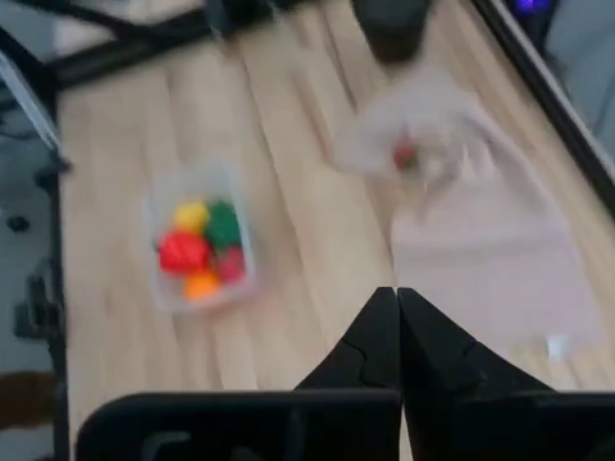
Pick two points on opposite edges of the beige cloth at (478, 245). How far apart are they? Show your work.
Real size: about 38.5 cm
Endpoints: (385, 97), (537, 339)
Apparent size = sqrt((537 - 385)^2 + (339 - 97)^2) = 286 px
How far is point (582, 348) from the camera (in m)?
0.467
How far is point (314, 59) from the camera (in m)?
0.672
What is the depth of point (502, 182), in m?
0.537
